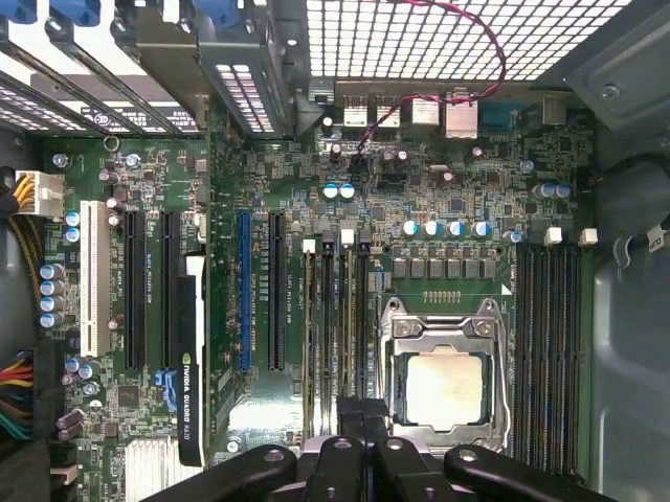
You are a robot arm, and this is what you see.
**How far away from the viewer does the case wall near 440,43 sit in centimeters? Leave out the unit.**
16.8

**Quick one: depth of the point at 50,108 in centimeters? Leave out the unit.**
19.0

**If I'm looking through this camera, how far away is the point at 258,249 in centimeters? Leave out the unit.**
24.1

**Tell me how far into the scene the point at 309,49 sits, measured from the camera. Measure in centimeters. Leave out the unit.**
17.6

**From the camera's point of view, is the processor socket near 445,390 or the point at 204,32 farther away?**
processor socket near 445,390

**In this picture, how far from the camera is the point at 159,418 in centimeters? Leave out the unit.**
24.1

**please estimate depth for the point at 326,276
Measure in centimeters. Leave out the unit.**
23.9

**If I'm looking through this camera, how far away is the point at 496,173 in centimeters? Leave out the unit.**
24.3

